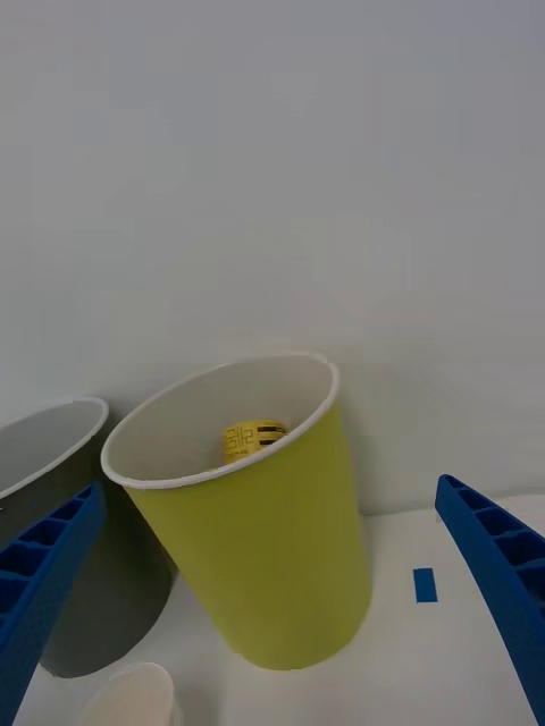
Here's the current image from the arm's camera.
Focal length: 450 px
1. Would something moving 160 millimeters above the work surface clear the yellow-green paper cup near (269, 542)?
No
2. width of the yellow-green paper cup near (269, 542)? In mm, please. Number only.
175
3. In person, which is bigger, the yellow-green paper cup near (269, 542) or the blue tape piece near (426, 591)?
yellow-green paper cup
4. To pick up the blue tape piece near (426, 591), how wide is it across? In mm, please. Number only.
19
